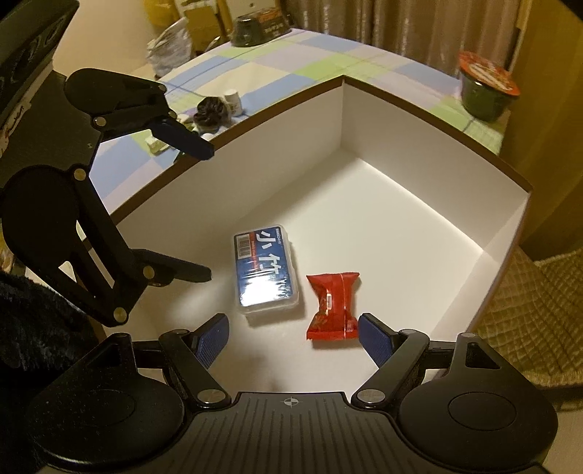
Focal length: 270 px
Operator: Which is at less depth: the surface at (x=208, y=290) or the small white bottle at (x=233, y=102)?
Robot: The surface at (x=208, y=290).
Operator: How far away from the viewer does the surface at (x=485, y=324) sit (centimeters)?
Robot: 52.6 centimeters.
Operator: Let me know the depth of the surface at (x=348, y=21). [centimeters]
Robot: 121.9 centimeters.
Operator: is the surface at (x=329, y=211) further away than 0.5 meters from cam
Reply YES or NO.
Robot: NO.
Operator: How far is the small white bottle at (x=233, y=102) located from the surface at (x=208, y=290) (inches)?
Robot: 12.9 inches.
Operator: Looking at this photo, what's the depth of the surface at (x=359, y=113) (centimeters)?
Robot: 29.4 centimeters.
